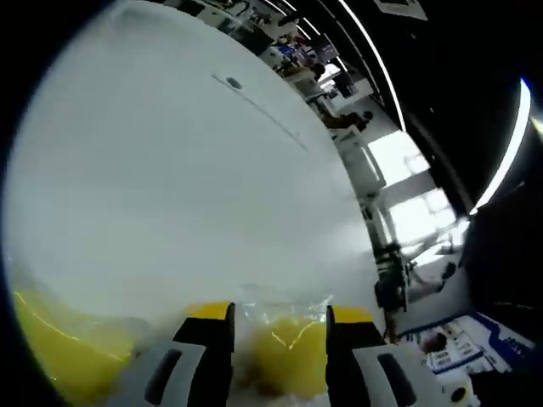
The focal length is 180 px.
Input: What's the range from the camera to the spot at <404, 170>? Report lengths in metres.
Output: 3.88
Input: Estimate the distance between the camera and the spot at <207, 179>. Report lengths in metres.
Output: 0.16
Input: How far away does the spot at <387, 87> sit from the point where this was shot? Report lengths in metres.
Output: 3.52
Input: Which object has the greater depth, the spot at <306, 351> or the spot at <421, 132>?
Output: spot at <421, 132>
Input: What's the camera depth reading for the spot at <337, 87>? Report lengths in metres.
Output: 2.71
